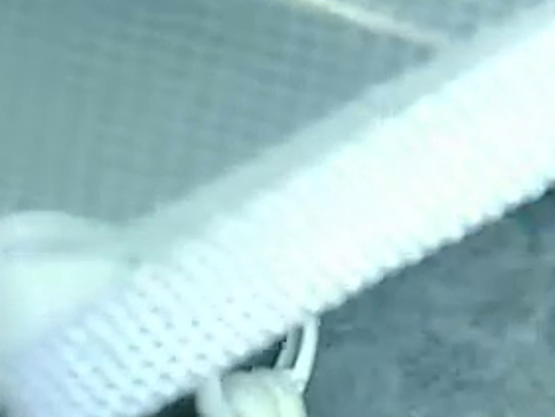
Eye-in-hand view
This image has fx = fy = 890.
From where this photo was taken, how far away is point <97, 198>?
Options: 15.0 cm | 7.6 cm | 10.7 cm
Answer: 10.7 cm
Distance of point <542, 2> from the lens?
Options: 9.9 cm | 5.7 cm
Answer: 9.9 cm
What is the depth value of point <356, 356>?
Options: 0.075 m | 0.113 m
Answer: 0.113 m
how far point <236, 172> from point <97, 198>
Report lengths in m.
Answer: 0.017 m.
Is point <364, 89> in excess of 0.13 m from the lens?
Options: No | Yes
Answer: No
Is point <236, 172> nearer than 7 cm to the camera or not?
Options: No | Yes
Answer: No
